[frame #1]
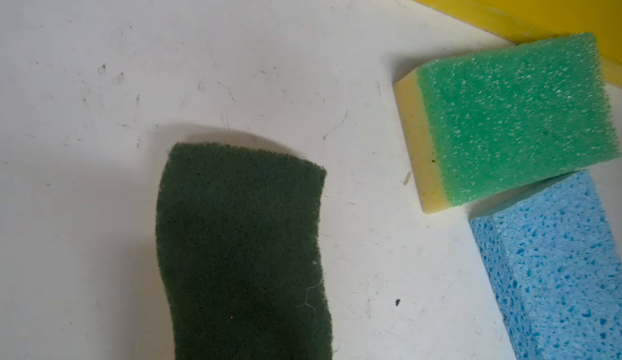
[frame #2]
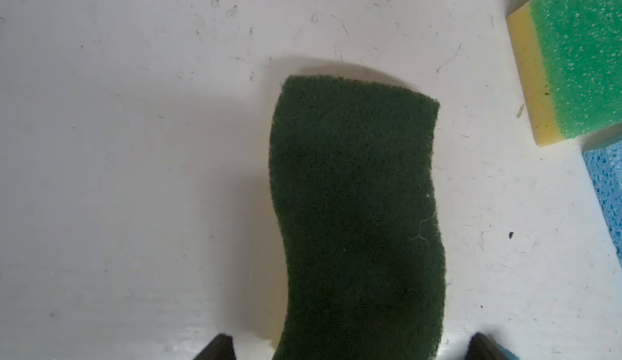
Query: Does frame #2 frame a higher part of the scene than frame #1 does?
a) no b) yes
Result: a)
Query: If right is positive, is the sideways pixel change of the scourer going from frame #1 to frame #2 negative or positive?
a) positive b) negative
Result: a)
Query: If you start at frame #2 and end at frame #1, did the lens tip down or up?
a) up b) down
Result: a)
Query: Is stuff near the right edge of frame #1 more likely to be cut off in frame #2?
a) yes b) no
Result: a)
